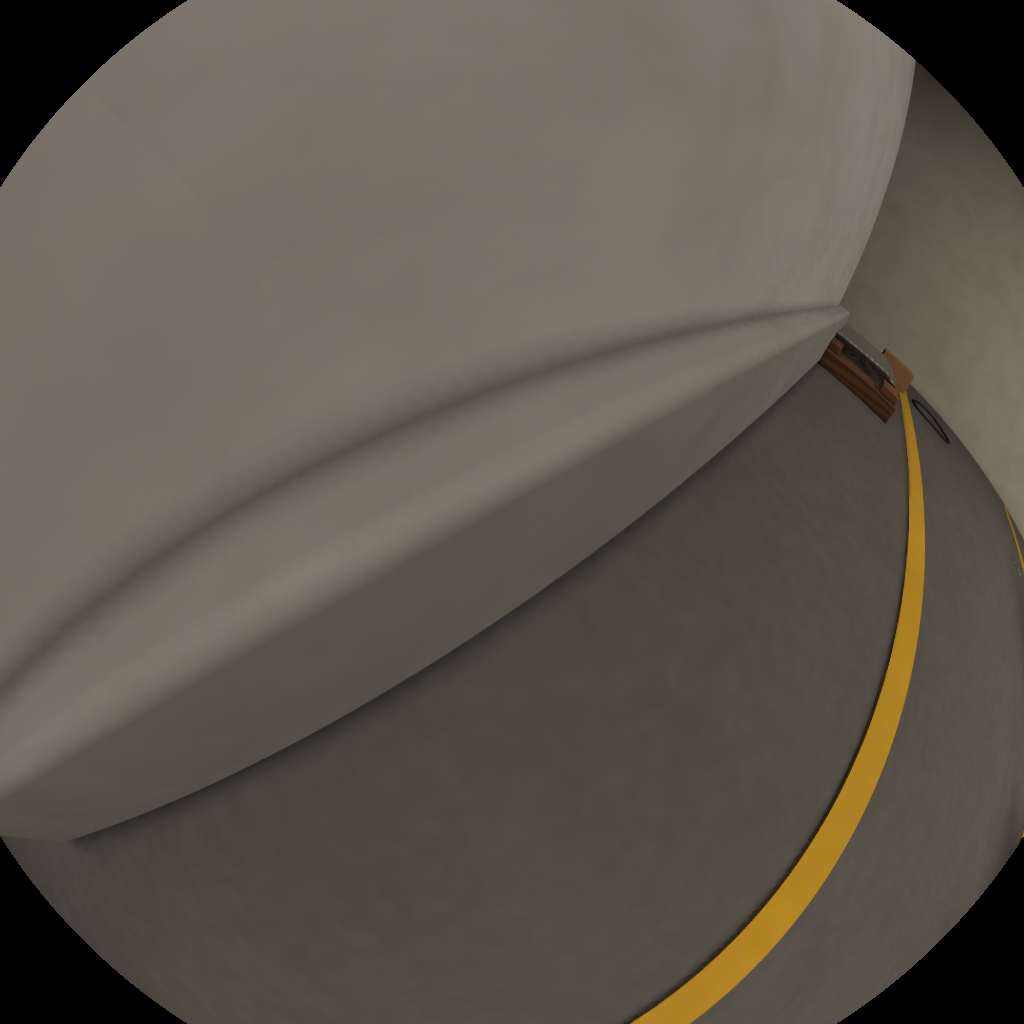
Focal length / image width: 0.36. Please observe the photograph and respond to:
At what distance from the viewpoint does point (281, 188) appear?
105 millimetres

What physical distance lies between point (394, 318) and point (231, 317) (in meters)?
0.11

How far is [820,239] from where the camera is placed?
0.56 metres

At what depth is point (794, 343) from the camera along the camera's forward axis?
0.64 meters

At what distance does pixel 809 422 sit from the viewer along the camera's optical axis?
3.398 feet

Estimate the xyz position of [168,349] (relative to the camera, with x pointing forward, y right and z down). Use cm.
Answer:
(12.2, -18.8, -8.9)

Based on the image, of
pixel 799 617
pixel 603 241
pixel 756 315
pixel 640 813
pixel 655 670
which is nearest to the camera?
pixel 603 241

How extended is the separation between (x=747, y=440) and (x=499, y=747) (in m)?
0.99

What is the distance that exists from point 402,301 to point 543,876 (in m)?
0.66

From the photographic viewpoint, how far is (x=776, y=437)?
932 millimetres

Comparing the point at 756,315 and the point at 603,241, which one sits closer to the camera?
the point at 603,241

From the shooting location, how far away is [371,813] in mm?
358

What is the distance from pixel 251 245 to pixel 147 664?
27.3 cm

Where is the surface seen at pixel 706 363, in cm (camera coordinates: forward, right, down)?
(41.6, 26.2, -20.0)

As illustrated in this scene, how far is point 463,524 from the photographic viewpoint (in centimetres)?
26.5

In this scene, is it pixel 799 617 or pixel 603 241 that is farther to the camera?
pixel 799 617

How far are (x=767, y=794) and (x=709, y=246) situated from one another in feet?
2.80

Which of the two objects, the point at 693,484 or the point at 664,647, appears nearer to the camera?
the point at 664,647

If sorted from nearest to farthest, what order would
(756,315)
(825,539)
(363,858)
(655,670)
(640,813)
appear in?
(363,858) < (640,813) < (655,670) < (756,315) < (825,539)

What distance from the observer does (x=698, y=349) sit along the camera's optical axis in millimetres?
437

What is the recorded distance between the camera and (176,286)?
0.340ft

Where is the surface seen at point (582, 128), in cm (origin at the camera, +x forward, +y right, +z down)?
(15.8, 5.2, -28.2)

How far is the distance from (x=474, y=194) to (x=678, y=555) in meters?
0.66
